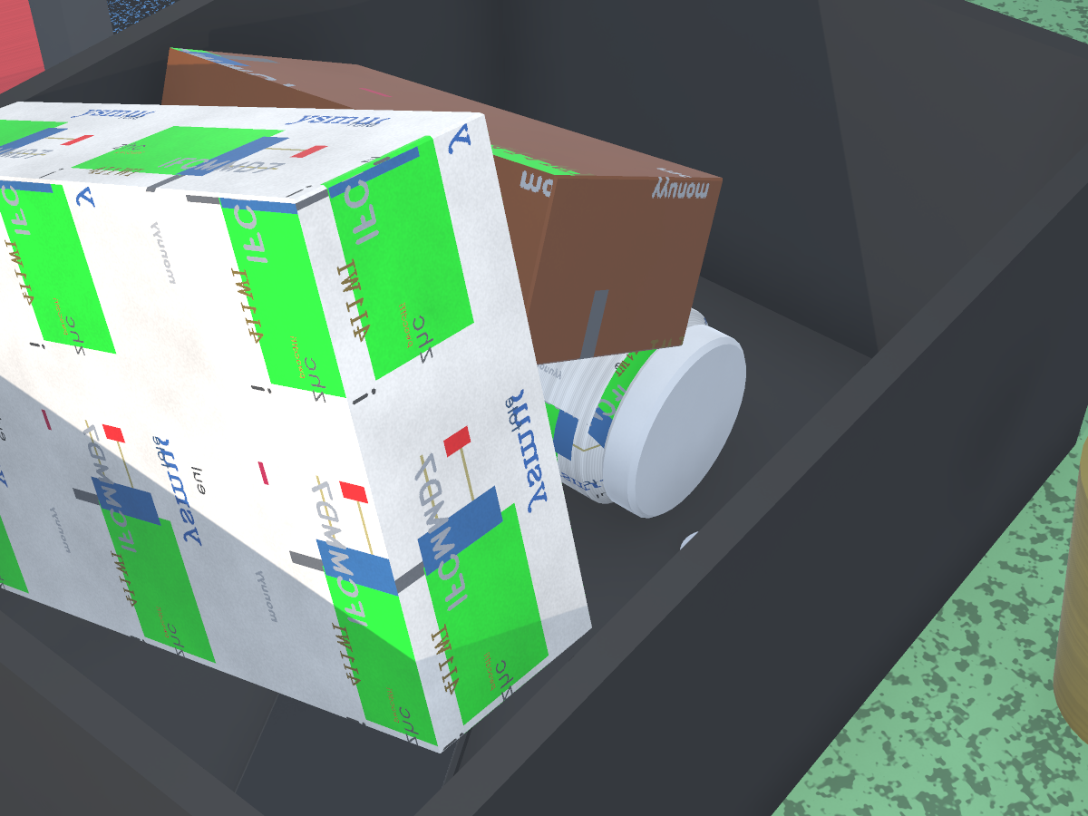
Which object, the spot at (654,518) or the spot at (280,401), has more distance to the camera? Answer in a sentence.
Measured from the camera, the farther of the spot at (654,518) and the spot at (280,401) is the spot at (654,518).
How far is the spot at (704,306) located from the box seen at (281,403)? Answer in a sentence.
The distance from the spot at (704,306) to the box seen at (281,403) is 353 millimetres.
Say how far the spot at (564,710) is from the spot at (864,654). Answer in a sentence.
The vector from the spot at (564,710) to the spot at (864,654) has a length of 208 millimetres.
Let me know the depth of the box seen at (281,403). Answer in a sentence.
From where the picture was taken, the box seen at (281,403) is about 401 millimetres away.
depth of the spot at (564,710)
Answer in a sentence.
From where the picture was taken, the spot at (564,710) is about 363 millimetres away.
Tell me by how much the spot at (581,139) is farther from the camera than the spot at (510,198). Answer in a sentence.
Along the depth axis, the spot at (581,139) lies beyond the spot at (510,198) by 82 millimetres.
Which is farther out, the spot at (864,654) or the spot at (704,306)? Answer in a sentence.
Of the spot at (864,654) and the spot at (704,306), the one farther from the camera is the spot at (704,306).
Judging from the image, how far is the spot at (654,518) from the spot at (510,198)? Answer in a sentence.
In the real scene, the spot at (654,518) and the spot at (510,198) are separated by 189 millimetres, point to point.
